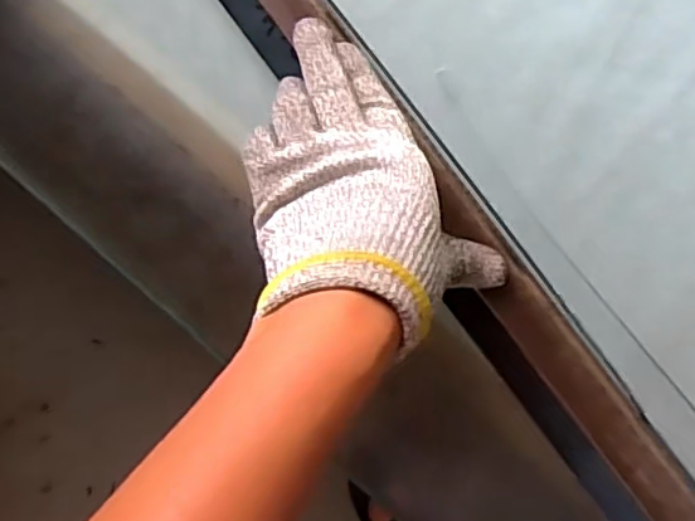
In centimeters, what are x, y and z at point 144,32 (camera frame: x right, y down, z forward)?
(-10.9, -12.5, 41.3)

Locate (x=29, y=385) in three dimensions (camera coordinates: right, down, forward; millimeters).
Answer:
(-503, 195, 1283)

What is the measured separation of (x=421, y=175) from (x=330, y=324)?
0.091m

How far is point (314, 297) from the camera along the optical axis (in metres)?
0.286

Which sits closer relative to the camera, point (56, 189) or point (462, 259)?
point (462, 259)

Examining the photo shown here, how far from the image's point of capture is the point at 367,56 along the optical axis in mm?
386

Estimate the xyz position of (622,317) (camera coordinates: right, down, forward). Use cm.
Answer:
(14.3, 2.9, 38.1)

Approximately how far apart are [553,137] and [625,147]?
0.038m

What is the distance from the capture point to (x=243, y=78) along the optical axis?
404 mm

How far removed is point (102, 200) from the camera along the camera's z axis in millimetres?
409

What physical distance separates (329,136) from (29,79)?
183mm

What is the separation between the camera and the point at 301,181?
32.9 centimetres

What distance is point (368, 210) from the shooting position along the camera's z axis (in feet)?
1.019

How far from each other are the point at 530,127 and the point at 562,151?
0.068 ft

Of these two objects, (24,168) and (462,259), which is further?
(24,168)

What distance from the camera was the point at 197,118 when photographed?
41.1 centimetres

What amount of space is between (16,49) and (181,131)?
9.9 cm

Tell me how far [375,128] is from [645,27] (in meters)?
0.161

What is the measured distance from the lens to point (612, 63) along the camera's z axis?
0.383 meters

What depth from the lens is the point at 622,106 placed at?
383 millimetres
